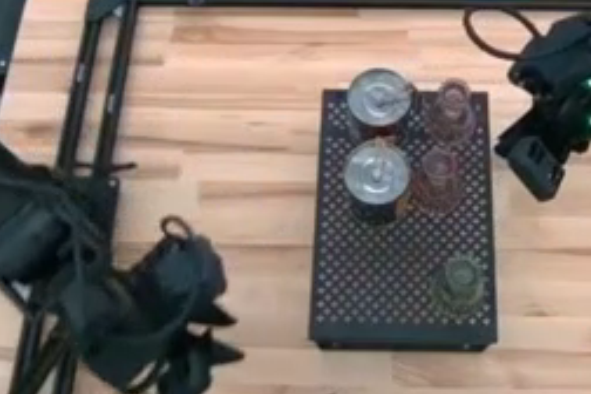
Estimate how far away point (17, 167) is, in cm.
85.3
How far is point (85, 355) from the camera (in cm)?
56.2
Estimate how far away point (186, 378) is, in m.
0.64
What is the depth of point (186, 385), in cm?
63.5
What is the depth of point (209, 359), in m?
0.67
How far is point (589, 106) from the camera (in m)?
0.68
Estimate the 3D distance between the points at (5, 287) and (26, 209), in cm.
6.2
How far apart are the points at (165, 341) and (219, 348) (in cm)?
5.4
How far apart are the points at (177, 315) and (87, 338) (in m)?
0.12
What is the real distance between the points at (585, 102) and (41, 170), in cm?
65.0
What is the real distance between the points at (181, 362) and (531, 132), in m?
0.37
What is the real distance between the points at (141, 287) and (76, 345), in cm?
10.7
